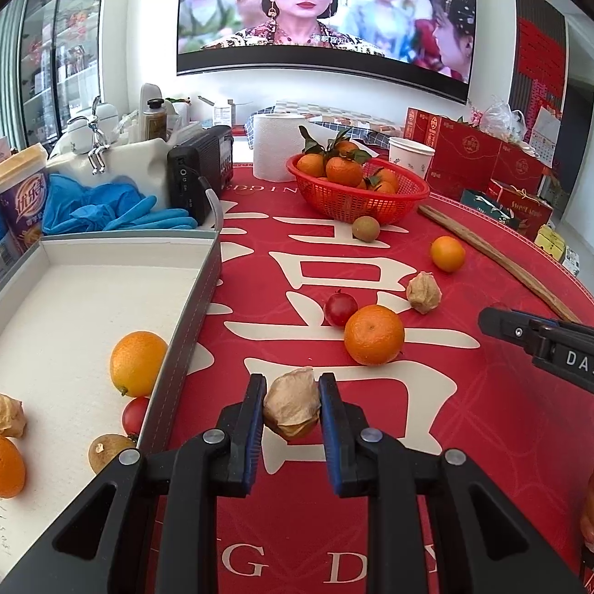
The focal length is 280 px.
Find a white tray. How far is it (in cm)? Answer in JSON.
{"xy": [138, 287], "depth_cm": 20.0}
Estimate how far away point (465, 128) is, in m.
0.953
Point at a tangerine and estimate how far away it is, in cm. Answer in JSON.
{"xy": [374, 331], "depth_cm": 14.9}
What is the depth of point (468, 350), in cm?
17.7
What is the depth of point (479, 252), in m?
0.282
